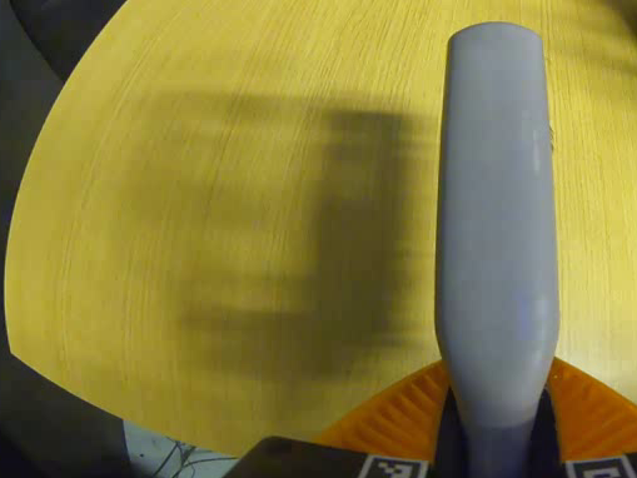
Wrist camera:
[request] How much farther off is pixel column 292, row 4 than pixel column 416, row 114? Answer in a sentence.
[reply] The depth gap between pixel column 416, row 114 and the farther pixel column 292, row 4 is 39 millimeters.
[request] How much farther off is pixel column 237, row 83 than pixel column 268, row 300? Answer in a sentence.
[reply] The depth gap between pixel column 268, row 300 and the farther pixel column 237, row 83 is 37 millimeters.
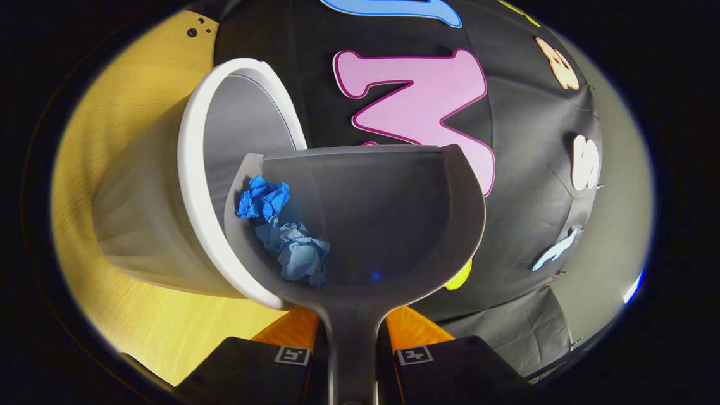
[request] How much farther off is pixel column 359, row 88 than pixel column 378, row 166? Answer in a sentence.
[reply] The depth gap between pixel column 378, row 166 and the farther pixel column 359, row 88 is 113 millimeters.
